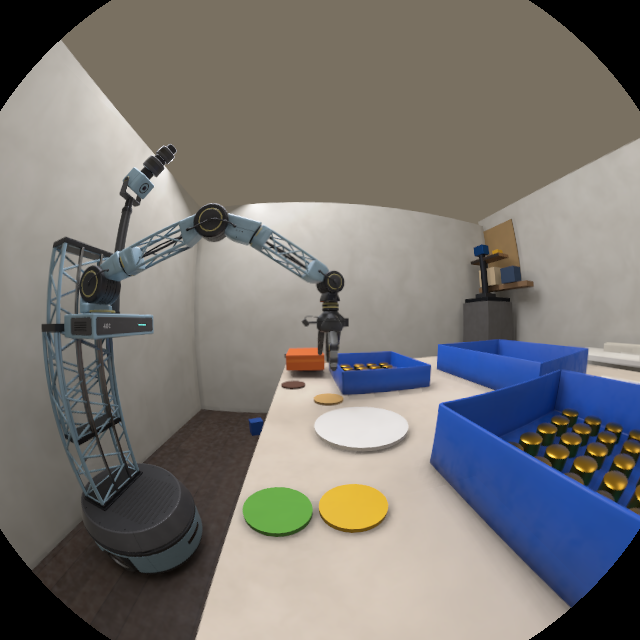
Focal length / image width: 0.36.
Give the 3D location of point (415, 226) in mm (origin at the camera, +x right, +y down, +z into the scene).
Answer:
(1209, -1184, 2582)

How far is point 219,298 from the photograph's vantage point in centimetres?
240.6

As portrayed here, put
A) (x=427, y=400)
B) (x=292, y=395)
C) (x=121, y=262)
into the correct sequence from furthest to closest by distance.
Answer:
(x=292, y=395)
(x=427, y=400)
(x=121, y=262)

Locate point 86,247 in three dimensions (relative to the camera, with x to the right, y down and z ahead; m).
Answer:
(-0.905, -0.281, 0.529)

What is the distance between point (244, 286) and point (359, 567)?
252.3 cm

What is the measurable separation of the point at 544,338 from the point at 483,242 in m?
1.658

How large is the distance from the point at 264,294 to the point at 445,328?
87.65 inches

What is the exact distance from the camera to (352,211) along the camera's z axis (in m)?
2.520

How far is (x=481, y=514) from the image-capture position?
0.193 metres

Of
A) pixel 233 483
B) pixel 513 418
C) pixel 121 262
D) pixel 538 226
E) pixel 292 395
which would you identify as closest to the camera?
pixel 513 418

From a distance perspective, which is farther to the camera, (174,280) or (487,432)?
(174,280)

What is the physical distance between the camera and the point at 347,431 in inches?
21.18

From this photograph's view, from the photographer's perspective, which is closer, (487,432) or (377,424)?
(487,432)

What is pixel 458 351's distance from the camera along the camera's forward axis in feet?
3.315

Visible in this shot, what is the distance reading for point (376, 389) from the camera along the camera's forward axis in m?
0.884

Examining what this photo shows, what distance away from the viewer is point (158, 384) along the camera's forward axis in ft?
5.169

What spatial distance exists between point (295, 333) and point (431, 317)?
1.642 metres

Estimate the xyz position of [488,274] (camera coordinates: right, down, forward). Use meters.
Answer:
(2.105, -0.568, 2.306)

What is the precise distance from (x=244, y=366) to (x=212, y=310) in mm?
726

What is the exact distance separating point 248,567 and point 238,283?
8.244 ft

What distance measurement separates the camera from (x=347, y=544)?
20.3 centimetres

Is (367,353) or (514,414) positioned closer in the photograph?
(514,414)

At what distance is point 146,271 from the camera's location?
4.725 feet
